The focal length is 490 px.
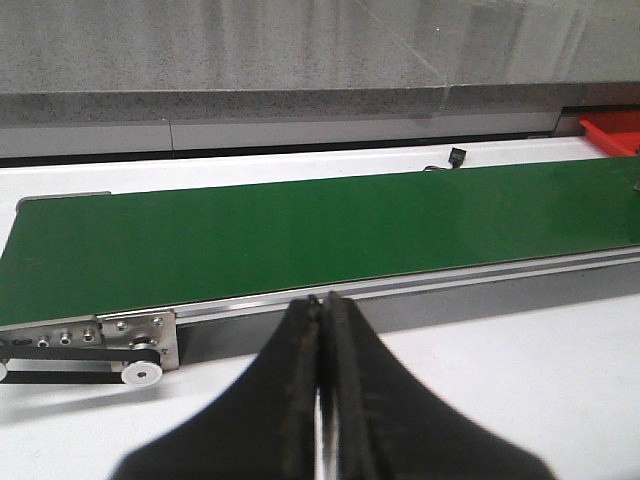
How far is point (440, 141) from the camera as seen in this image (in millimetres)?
752

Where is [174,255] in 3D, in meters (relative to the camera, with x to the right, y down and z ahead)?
(-0.120, 0.031, 0.404)

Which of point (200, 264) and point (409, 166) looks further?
point (409, 166)

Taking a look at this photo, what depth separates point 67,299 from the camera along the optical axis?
1.174 feet

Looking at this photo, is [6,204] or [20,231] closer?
[20,231]

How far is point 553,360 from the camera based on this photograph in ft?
1.435

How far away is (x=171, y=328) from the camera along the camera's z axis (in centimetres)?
36.9

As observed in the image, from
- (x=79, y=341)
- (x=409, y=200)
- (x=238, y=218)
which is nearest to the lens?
(x=79, y=341)

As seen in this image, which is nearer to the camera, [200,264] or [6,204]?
[200,264]

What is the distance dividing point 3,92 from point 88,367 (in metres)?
0.366

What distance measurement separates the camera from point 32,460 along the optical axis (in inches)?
13.13

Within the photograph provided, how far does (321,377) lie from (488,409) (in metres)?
0.341

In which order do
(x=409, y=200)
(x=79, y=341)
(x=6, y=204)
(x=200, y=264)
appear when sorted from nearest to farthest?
(x=79, y=341) < (x=200, y=264) < (x=409, y=200) < (x=6, y=204)

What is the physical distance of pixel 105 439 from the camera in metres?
0.350

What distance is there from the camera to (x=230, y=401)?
73 millimetres

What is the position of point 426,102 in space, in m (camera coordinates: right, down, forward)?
(0.147, -0.161, 0.684)

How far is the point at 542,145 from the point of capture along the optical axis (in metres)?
0.768

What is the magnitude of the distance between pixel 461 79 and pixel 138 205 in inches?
18.89

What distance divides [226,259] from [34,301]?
0.139m

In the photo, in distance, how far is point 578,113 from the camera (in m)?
0.780

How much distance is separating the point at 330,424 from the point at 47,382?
0.321 meters

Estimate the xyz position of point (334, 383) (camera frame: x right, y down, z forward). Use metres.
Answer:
(0.003, 0.030, 0.090)

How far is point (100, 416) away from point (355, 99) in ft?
1.540
